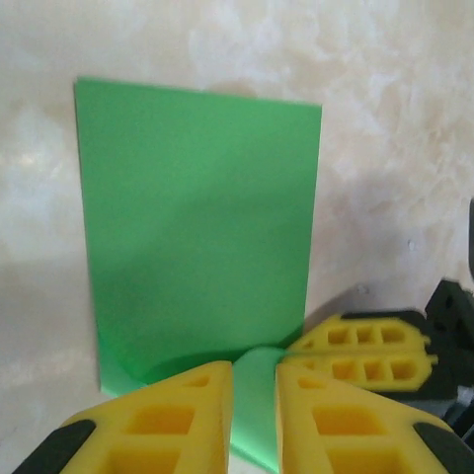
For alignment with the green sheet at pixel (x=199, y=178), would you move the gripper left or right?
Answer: left
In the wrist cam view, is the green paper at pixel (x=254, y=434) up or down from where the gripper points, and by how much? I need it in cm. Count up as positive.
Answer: -6.7
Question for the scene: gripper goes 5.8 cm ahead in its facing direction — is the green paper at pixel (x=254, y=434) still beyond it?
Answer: No
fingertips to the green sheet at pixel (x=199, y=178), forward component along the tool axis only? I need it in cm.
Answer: 6.6
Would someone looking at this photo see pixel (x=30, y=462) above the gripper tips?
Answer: No
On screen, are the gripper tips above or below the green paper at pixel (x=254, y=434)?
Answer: Above
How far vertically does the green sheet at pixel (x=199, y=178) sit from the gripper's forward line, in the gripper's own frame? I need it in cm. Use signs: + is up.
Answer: 3.1
